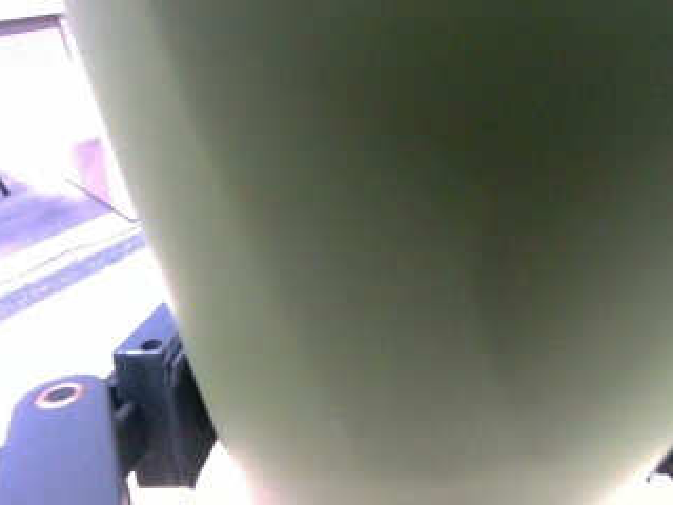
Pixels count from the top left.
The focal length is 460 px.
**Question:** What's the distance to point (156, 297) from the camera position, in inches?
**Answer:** 15.5 in

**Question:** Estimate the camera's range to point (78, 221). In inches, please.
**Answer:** 71.1 in

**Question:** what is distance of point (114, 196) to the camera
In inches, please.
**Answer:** 70.9 in

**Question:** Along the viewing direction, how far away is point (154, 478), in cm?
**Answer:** 7.7 cm

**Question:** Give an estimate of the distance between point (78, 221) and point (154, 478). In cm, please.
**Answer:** 197.6 cm

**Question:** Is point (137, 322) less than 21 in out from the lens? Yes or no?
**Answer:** yes

